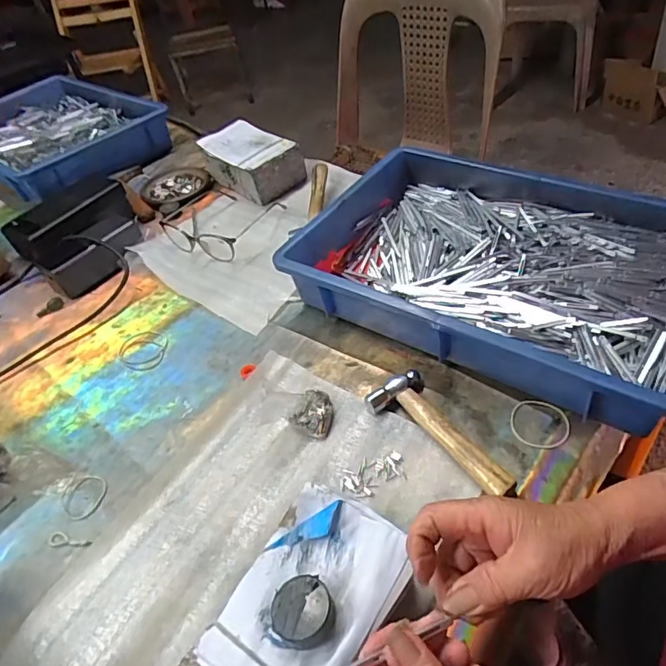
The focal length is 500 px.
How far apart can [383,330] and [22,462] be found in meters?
0.364

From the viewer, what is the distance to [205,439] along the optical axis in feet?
1.659

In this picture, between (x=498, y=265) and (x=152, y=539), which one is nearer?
(x=152, y=539)

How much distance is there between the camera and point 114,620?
39.6cm

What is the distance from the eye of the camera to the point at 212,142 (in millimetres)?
793

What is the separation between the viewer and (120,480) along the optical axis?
498 mm

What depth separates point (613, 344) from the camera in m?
0.452

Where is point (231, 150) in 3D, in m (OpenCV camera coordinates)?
(-0.149, -0.279, 0.772)

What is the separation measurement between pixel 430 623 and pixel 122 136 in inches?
34.42

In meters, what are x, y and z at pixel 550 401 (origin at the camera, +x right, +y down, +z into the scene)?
(0.208, 0.064, 0.460)

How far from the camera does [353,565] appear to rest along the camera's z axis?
0.368 metres

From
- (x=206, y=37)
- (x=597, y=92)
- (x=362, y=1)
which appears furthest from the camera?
(x=206, y=37)

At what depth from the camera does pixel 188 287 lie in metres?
0.665

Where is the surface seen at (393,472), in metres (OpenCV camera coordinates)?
(0.056, 0.123, 0.453)

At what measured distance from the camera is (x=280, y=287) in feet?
2.081

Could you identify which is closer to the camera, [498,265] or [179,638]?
[179,638]

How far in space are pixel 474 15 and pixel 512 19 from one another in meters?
0.796

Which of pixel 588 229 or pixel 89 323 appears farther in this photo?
pixel 89 323

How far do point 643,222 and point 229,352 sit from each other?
0.495 metres

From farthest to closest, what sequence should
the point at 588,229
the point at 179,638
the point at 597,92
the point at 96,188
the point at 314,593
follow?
the point at 597,92, the point at 96,188, the point at 588,229, the point at 179,638, the point at 314,593

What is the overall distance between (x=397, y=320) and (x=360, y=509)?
0.642 ft

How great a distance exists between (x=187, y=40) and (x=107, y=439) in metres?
1.983

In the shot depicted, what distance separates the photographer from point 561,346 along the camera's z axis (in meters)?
0.463
